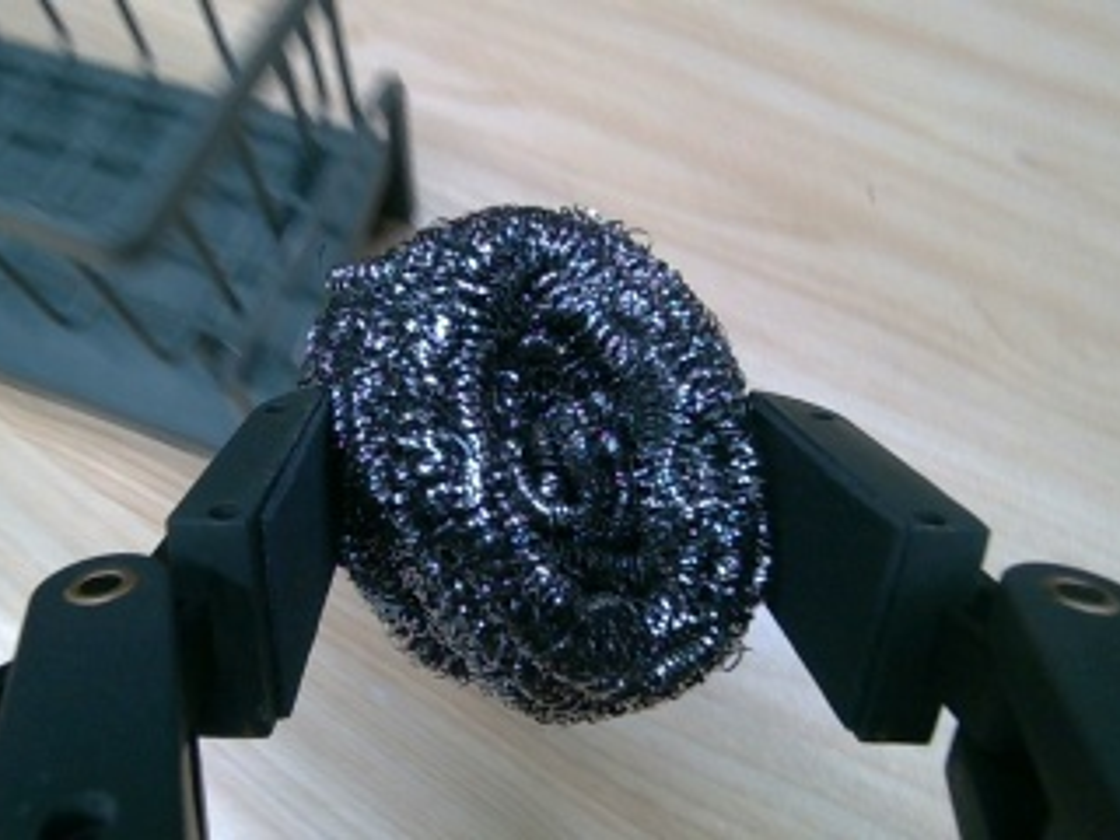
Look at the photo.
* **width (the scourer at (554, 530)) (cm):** 4.8
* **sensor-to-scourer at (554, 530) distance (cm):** 8.3
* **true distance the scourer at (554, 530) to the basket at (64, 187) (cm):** 18.8
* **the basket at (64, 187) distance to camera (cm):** 20.6
